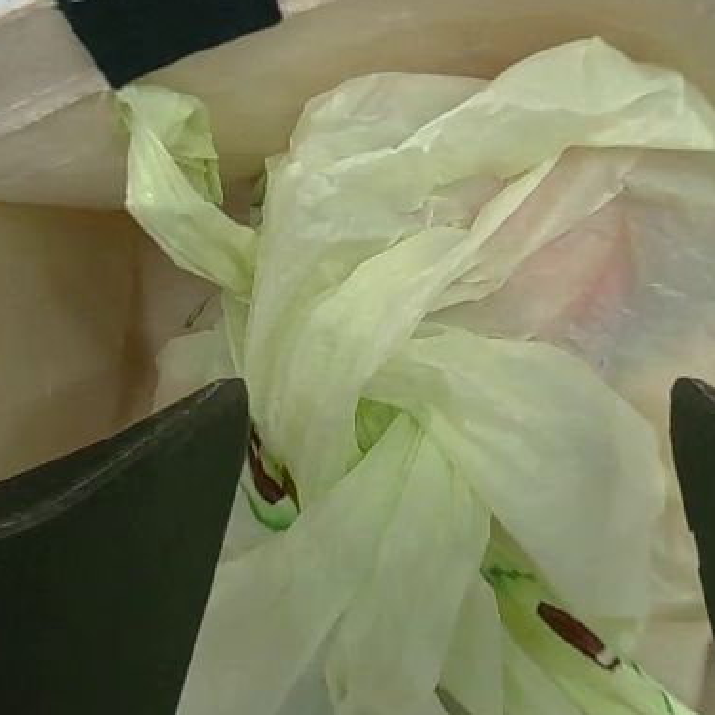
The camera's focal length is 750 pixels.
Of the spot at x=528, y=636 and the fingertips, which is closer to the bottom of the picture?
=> the spot at x=528, y=636
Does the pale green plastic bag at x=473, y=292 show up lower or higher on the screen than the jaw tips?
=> higher
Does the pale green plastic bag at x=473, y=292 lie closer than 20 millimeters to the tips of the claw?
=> no
